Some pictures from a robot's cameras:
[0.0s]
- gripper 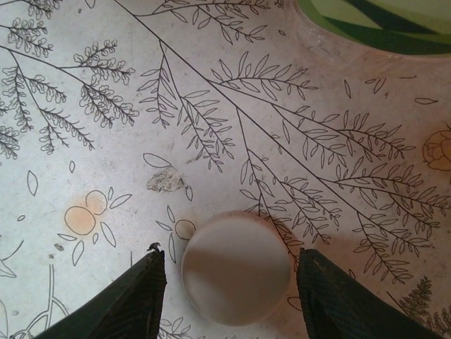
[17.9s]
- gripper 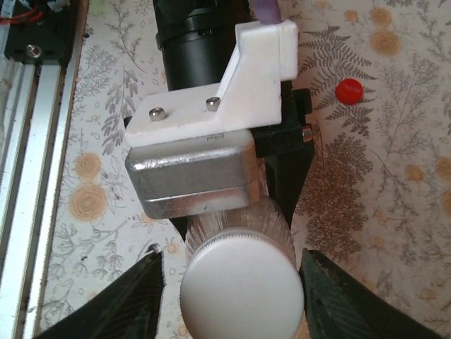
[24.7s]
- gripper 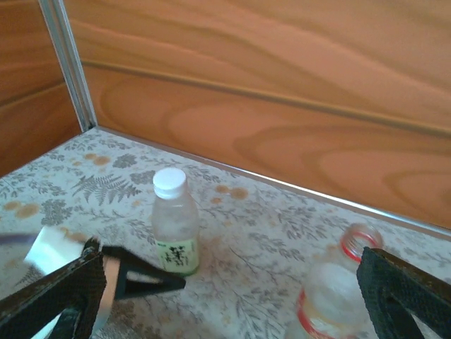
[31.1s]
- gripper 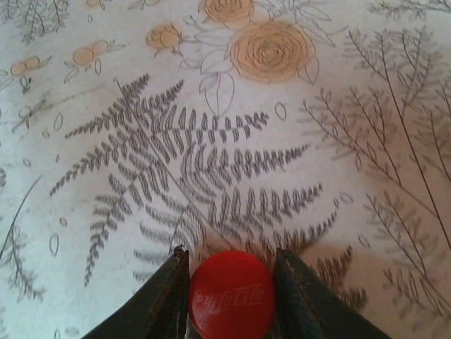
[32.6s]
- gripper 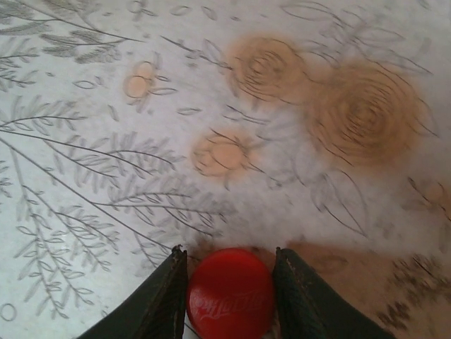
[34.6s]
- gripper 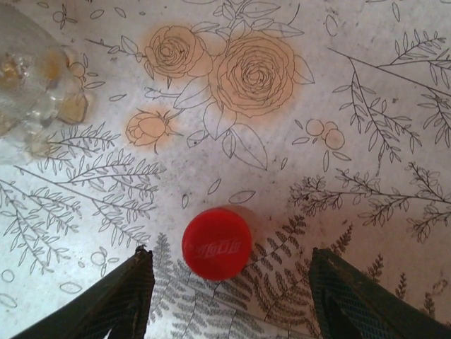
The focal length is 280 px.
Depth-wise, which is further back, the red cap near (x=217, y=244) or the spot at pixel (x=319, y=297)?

The red cap near (x=217, y=244)

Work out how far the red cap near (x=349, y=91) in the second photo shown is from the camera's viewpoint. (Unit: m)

0.322 meters

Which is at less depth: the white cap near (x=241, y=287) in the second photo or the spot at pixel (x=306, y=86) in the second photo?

The white cap near (x=241, y=287) in the second photo

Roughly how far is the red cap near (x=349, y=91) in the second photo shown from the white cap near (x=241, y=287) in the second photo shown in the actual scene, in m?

0.305 meters

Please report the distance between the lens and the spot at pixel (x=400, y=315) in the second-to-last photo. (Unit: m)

0.092 meters

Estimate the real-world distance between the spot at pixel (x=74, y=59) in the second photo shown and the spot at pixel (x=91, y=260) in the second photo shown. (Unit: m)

0.236 meters

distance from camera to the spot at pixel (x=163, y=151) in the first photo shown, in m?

0.108 meters

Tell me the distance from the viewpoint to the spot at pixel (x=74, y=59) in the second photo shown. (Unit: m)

0.333 meters

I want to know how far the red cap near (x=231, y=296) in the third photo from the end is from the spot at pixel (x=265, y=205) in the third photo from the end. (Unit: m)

0.036 meters

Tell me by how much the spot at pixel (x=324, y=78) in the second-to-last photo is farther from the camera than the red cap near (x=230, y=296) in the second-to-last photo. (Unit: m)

0.020 meters

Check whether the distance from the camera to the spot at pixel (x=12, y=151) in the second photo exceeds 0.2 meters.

Yes

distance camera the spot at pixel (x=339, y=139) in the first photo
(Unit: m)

0.106 meters

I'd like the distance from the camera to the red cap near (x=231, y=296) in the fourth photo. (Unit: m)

0.087 meters

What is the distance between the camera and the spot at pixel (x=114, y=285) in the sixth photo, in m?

0.068 meters

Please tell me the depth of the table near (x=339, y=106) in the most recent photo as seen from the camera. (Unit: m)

0.127 meters

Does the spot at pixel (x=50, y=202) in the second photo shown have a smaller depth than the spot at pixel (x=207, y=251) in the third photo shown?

Yes

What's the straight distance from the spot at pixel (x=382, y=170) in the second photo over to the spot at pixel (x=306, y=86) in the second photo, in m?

0.131 meters

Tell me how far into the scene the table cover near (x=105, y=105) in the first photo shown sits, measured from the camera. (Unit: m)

0.108 meters

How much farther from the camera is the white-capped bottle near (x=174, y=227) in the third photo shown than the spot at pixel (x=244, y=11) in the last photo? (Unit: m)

0.213 meters

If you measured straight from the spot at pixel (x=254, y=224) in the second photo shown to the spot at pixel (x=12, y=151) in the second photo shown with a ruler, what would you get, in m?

0.319 meters

